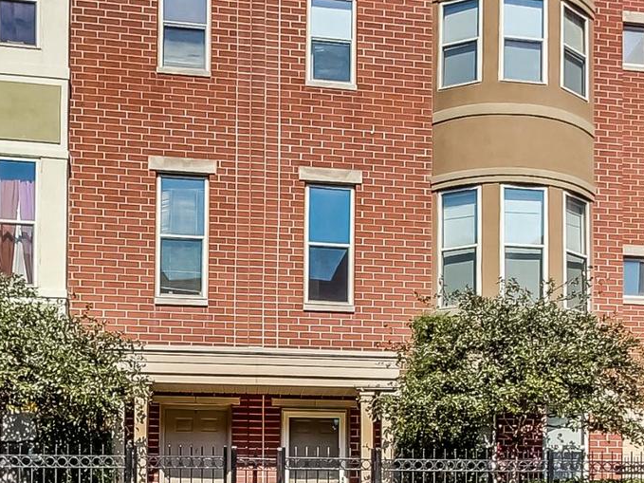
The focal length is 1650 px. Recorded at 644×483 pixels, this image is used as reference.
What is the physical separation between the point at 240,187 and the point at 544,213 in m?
4.61

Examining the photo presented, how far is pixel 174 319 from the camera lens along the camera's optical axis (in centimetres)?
2458

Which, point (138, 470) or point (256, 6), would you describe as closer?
point (138, 470)

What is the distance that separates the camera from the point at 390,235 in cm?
2531

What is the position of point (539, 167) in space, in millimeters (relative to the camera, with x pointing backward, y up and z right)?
(-24910, 1119, 3295)

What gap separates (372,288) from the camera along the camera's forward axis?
25156mm

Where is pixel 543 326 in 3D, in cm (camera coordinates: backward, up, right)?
(-2228, -116, 300)

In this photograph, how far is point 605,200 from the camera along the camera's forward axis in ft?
88.4

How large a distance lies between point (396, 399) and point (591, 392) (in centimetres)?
265

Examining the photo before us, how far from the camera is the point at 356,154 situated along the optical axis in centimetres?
2537

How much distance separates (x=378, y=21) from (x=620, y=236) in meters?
5.46

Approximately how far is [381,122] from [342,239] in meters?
1.91

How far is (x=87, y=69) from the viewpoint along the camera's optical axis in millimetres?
24695

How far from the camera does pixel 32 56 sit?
24179 mm

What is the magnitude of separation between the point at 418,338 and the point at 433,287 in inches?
73.3

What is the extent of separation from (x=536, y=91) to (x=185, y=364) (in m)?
6.70

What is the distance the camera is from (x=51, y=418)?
2233cm

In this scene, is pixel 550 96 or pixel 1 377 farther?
pixel 550 96

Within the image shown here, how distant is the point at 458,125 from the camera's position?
25.2 m

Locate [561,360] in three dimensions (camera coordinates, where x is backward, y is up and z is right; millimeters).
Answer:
(-22041, -1597, 3200)
